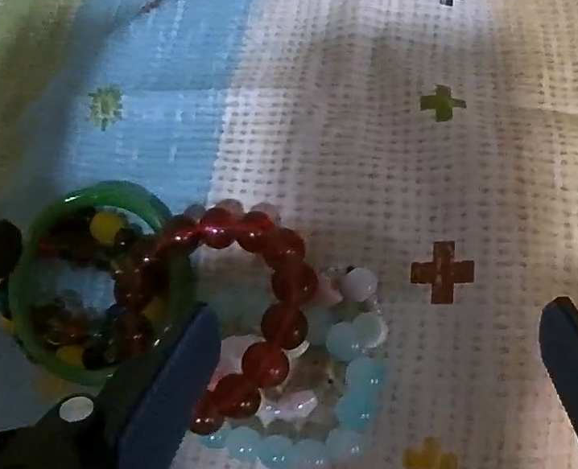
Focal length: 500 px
What's the camera's distance to the striped cloth at (551, 60)?
a: 0.100 meters
b: 0.159 meters
c: 0.063 meters
d: 0.252 meters

b

Hey, which is nearer the camera, point (476, 365) or point (402, 8)?
a: point (476, 365)
b: point (402, 8)

a

is point (560, 162) nearer to camera compared to point (265, 95)
a: Yes
b: No

a

Say the depth of point (444, 333).
a: 0.096 meters
b: 0.142 meters

b

What's the depth of point (186, 80) in this frame?
a: 0.116 meters
b: 0.068 meters
c: 0.196 meters
d: 0.040 meters

c

Is point (405, 15) less than 0.1 meters out from the lens?
a: Yes
b: No

b

